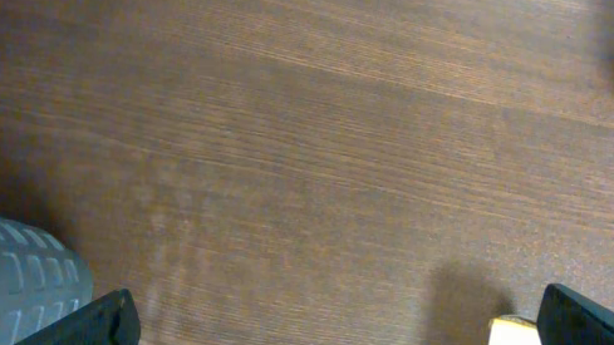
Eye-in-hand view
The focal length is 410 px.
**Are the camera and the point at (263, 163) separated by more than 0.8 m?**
No

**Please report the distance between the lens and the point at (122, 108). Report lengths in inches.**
I'd estimate 14.7 in.

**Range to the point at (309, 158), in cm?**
Somewhere near 36.3 cm.

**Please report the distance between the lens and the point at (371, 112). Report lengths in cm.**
The point at (371, 112) sits about 37.2 cm away.

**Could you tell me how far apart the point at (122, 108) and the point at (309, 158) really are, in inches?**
About 6.7 in apart.

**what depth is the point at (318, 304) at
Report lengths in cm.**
33.7 cm.

